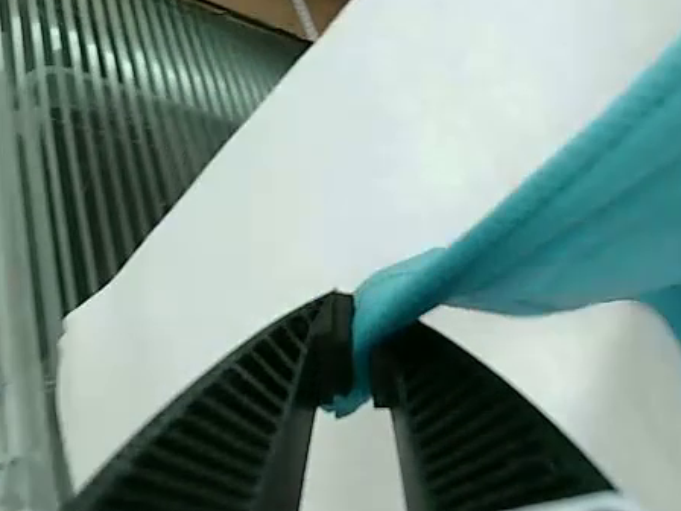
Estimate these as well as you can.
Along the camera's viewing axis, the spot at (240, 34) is 1.21 metres out.
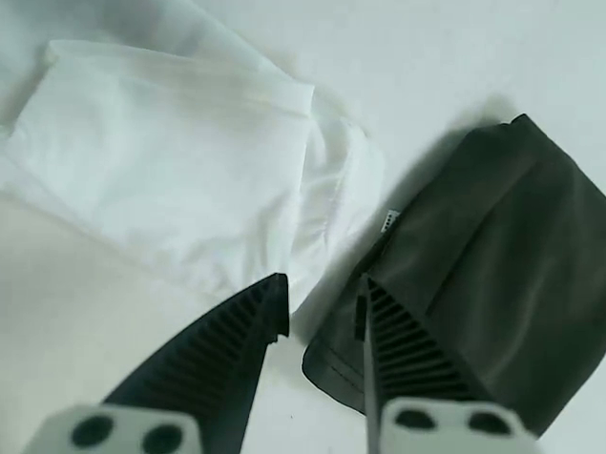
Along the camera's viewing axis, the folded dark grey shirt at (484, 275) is 0.22 metres out.
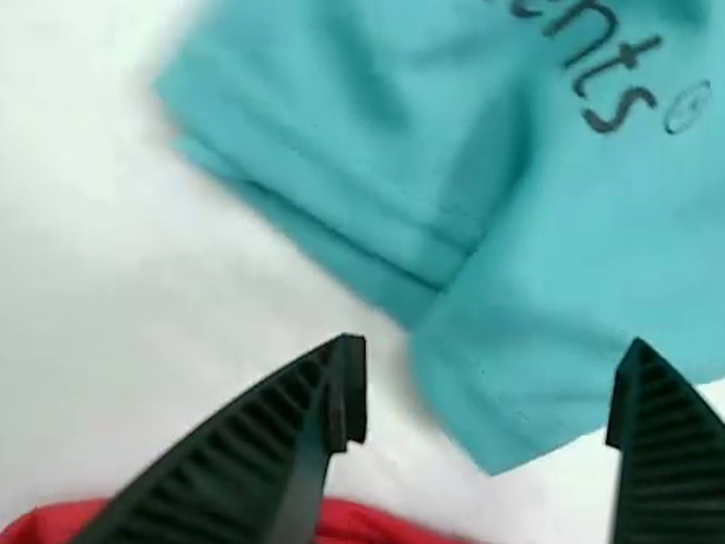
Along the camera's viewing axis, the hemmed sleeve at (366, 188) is 0.17 metres out.
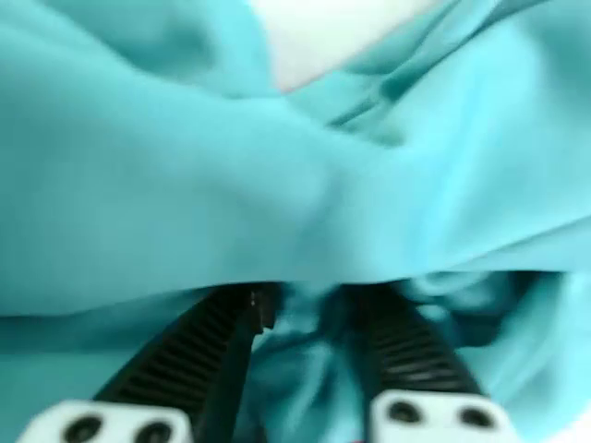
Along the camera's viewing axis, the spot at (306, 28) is 0.11 metres out.
